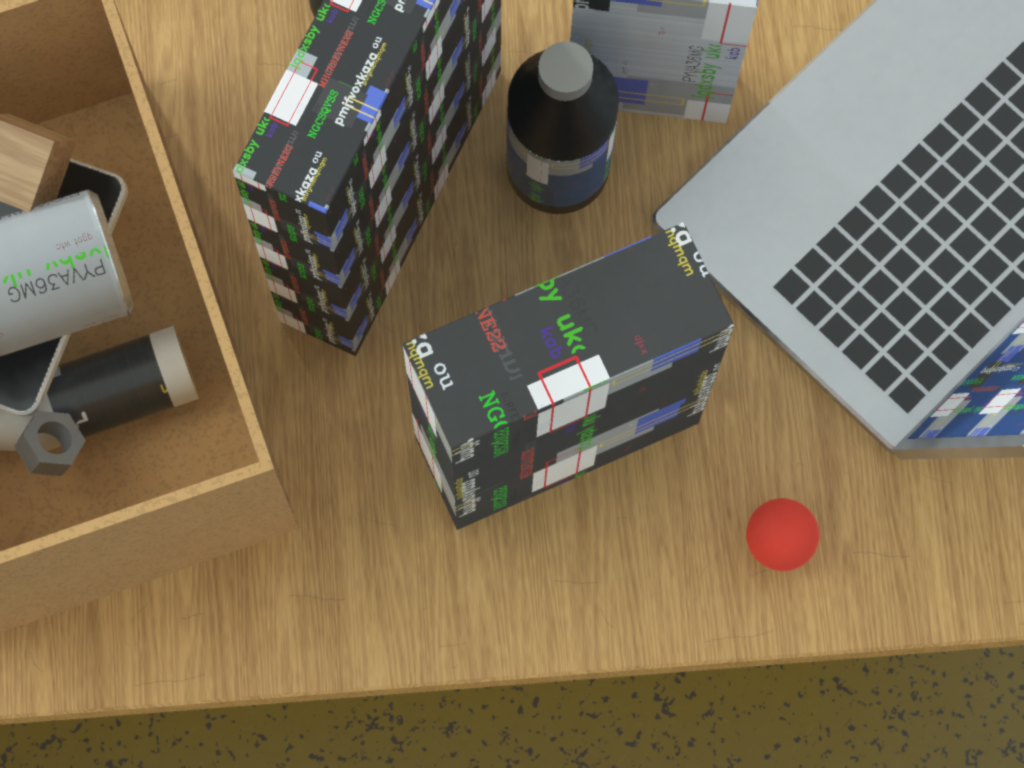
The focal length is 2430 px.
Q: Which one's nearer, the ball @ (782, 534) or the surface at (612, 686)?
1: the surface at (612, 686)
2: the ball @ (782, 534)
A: 2
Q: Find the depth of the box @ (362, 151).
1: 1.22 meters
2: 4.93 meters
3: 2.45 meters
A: 1
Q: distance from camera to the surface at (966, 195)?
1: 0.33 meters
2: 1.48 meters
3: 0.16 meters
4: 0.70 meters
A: 2
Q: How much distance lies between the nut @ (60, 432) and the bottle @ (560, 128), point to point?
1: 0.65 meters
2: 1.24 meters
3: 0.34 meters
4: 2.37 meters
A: 3
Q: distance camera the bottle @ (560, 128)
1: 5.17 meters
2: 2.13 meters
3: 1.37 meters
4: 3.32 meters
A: 3
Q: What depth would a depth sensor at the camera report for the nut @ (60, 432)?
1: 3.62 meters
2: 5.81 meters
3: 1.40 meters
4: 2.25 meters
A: 3
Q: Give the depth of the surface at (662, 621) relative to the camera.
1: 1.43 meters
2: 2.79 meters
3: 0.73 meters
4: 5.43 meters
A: 1
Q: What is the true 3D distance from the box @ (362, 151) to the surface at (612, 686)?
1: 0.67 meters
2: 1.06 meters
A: 2
